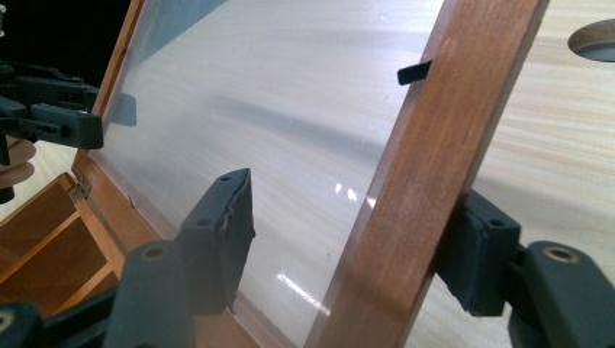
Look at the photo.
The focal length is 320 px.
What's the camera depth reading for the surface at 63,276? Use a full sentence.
Measured from the camera, the surface at 63,276 is 18.7 centimetres away.
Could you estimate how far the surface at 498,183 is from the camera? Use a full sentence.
From the viewpoint of this photo, the surface at 498,183 is 16.5 centimetres away.
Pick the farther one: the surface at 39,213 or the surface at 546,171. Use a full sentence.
Of the two, the surface at 39,213 and the surface at 546,171, the farther is the surface at 39,213.
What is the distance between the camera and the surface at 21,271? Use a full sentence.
The camera sees the surface at 21,271 at a depth of 17.5 centimetres.
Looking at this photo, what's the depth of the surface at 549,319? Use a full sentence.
Looking through the camera, the surface at 549,319 is about 5.2 centimetres away.
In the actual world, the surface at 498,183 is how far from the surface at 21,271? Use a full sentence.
Measured in 3D, the distance from the surface at 498,183 to the surface at 21,271 is 26.5 centimetres.
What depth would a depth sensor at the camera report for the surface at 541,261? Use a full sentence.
The distance between the lens and the surface at 541,261 is 6.2 centimetres.
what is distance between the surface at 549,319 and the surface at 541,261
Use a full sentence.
Measured point to point, the surface at 549,319 and the surface at 541,261 are 1.3 centimetres apart.
